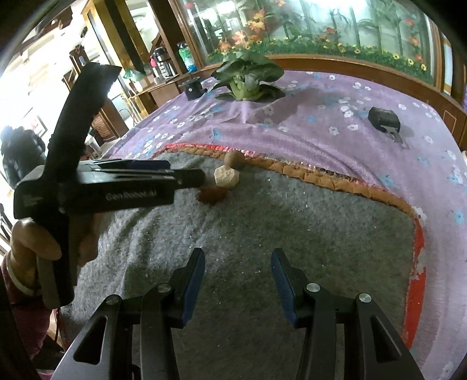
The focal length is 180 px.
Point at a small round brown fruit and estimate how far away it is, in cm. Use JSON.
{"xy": [234, 158], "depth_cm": 18.8}
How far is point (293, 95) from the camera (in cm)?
31.2
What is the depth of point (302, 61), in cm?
78.1
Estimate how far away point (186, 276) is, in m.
0.085
